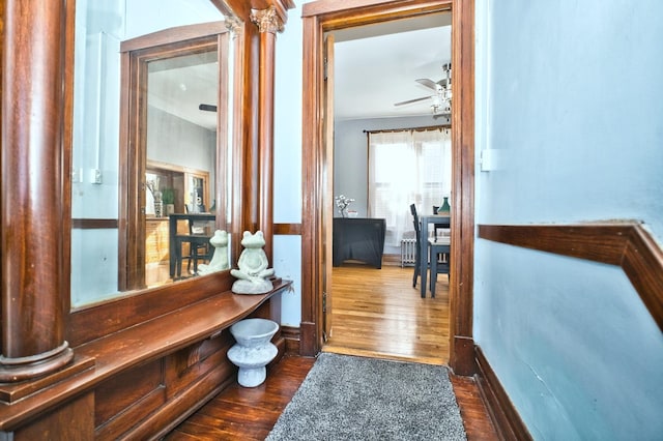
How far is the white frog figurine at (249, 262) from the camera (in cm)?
158.9
